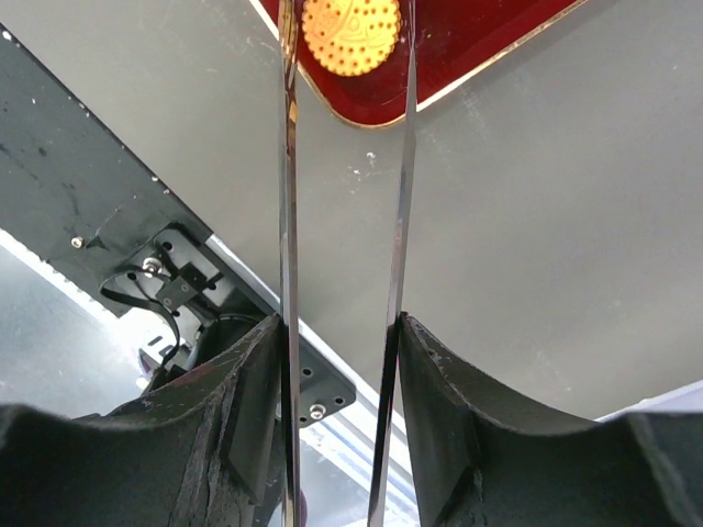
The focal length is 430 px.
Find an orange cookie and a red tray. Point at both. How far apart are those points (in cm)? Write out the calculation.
Orange cookie: pixel (349, 33), depth ≈ 20.9 cm
Red tray: pixel (465, 35), depth ≈ 21.6 cm
Offset in the image plane ≈ 5.8 cm
Depth offset = 21.6 - 20.9 = 0.7 cm
Total distance = sqrt(offset in the image plane^2 + depth offset^2) = sqrt(5.8^2 + 0.7^2) = 5.8 cm
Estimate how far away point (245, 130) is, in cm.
25.3
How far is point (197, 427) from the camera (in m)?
0.061
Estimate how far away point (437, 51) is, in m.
0.220
